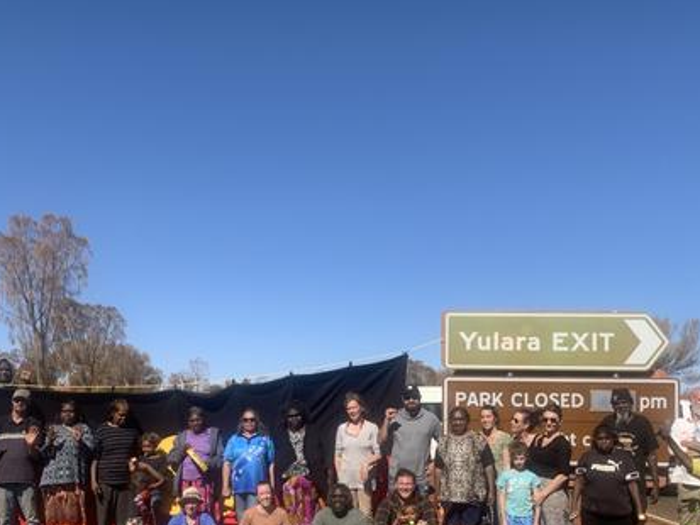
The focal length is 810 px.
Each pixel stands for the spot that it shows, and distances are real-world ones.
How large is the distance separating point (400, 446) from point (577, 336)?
2.86 meters

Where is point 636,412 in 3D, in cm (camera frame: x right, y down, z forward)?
(316, 166, 896)

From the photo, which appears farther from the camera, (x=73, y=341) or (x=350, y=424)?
(x=73, y=341)

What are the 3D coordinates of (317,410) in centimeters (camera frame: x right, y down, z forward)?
(-41, 188, 1018)

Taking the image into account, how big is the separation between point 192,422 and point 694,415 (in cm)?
562

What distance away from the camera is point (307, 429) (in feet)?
31.2

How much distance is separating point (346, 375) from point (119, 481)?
3.02m

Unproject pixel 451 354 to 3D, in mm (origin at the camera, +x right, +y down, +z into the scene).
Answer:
(1289, 1177, 10270)

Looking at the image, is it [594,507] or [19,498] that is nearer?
[594,507]

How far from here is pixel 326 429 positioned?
32.8 ft

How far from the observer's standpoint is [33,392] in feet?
31.8

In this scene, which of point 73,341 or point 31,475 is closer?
point 31,475

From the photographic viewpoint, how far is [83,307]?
45.4 meters

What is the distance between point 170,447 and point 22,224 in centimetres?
4050

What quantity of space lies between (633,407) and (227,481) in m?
4.55

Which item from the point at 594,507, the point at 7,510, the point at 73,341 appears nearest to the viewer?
the point at 594,507

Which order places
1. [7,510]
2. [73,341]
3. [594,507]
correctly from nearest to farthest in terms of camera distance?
[594,507] → [7,510] → [73,341]

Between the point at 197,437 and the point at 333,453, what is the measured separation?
163 cm

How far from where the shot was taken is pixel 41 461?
8.80 m

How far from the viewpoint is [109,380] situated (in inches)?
1157

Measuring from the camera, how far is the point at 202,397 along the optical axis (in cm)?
1022

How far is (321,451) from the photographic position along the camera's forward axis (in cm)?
951

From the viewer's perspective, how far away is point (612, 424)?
324 inches
